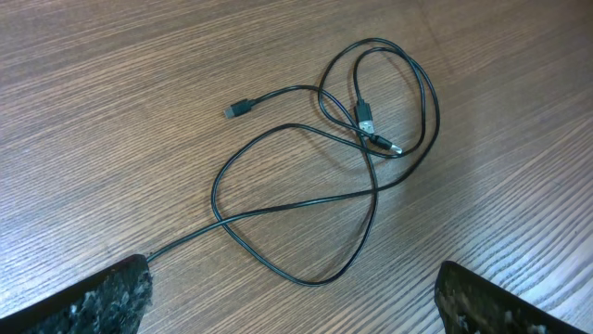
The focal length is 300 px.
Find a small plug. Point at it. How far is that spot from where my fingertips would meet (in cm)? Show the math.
Where the fingertips would meet: at (293, 274), depth ≈ 9.5 cm
Small plug: at (239, 108), depth ≈ 25.6 cm
Ahead = object depth − fingertip depth = 25.6 − 9.5 = 16.1 cm
Right of the fingertips ≈ -4.8 cm
Down from the fingertips ≈ -8.5 cm
Straight-line distance = √(ahead² + right² + down²) = √(16.1² + (-4.8)² + (-8.5)²) = 18.8 cm
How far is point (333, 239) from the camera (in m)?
0.261
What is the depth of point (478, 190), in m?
0.311
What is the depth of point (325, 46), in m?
0.300
